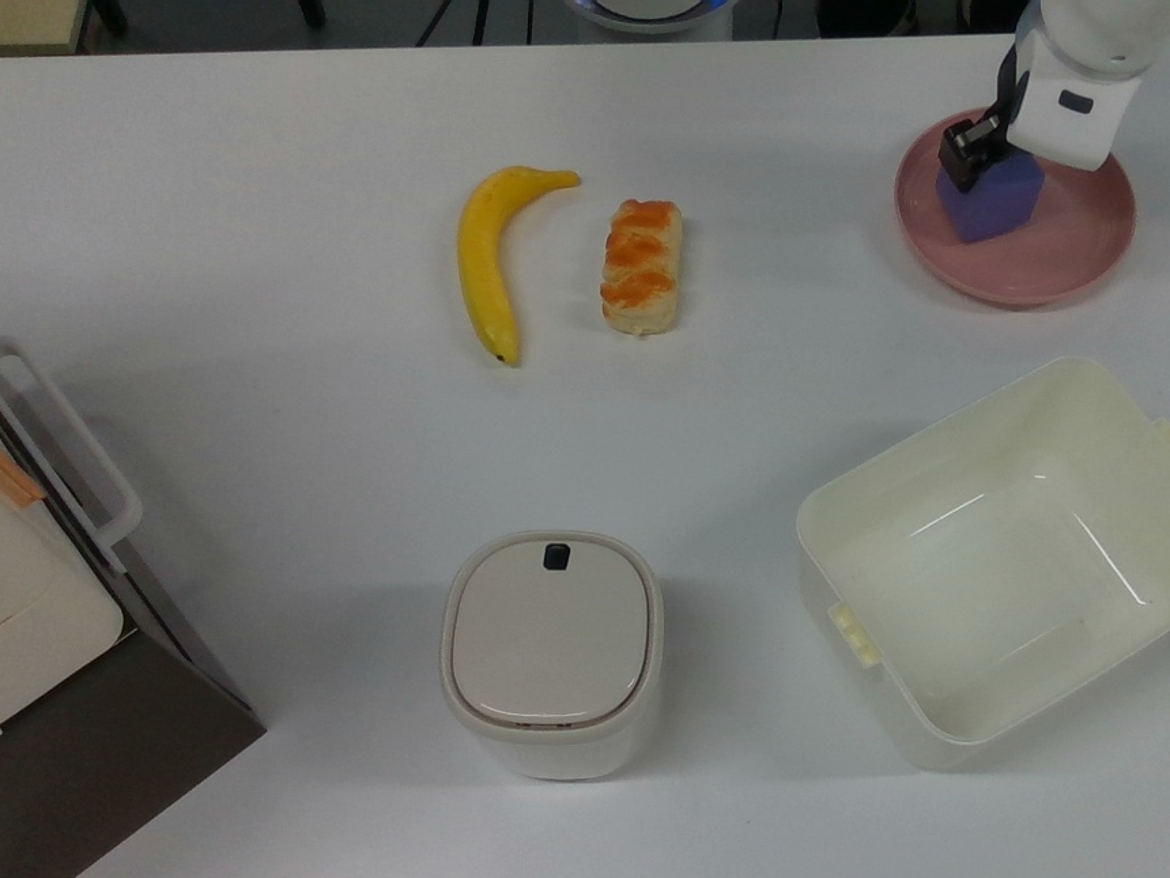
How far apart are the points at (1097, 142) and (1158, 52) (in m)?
0.06
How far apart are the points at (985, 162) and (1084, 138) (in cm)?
15.5
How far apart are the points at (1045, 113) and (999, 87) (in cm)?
9.4
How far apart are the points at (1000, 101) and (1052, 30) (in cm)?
10.0
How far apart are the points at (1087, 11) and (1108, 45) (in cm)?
2.9
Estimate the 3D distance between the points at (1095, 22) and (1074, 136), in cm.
7.2
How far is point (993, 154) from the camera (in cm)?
90.7
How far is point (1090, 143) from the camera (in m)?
0.77
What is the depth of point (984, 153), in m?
0.91
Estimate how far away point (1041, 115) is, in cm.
76.4
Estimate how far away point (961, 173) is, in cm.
91.1
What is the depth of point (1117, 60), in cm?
74.2
